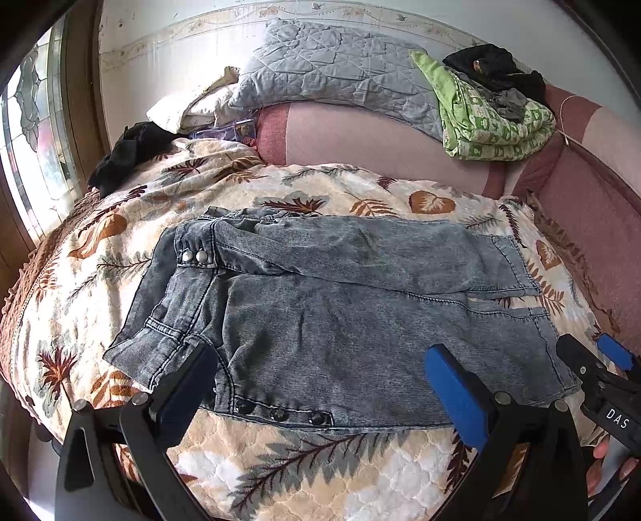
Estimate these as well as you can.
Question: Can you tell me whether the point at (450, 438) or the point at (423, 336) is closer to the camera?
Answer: point at (450, 438)

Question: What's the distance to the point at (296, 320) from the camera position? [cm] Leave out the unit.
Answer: 26.5

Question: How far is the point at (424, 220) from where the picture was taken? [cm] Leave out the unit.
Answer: 45.6

